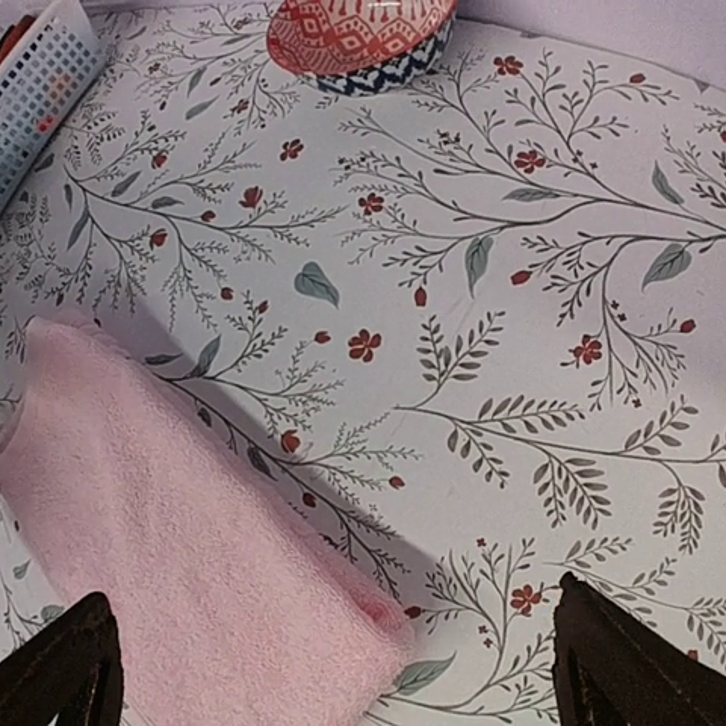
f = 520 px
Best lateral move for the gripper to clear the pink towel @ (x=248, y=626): right.
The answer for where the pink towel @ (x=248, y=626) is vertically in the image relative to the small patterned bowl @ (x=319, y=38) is down.
